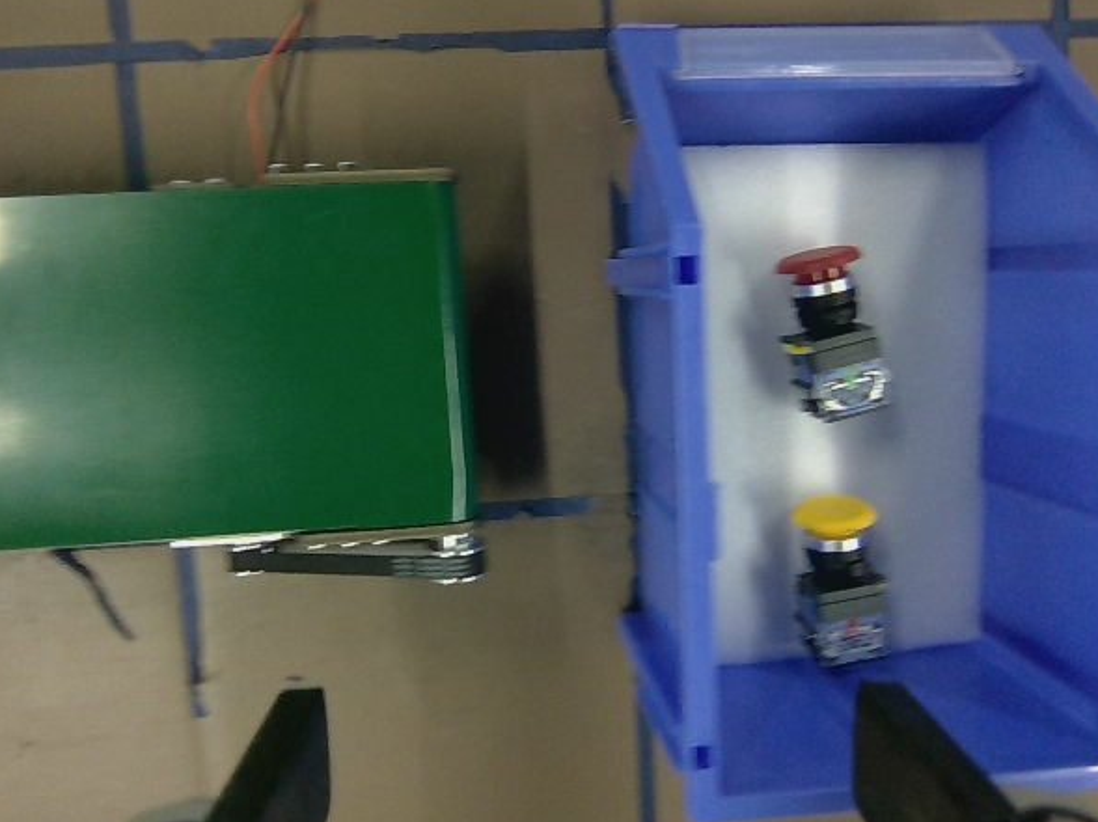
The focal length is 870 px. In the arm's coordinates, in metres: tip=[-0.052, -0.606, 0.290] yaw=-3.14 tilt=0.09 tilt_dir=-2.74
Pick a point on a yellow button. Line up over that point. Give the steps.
Yellow button: pixel (826, 515)
Where the gripper would land: (498, 460)
Offset right in the image ≈ 0.156 m
Offset up in the image ≈ -0.023 m
Image right, in the arm's axes = (cos(yaw), sin(yaw)) = (cos(-3.14), sin(-3.14)) = (-1.000, -0.002)
Image up, in the arm's axes = (-sin(yaw), cos(yaw)) = (0.002, -1.000)
Move = offset right * image right + offset up * image up = 0.156 * (-1.000, -0.002) + (-0.023) * (0.002, -1.000) = (-0.156, 0.023) m
New position = tip + move = (-0.052, -0.606) + (-0.156, 0.023) = (-0.208, -0.583) m
Distance to move = sqrt((-0.156)^2 + 0.023^2) = 0.158 m
Already lined up (within 0.02 m)? 0.158 >= 0.02, so no
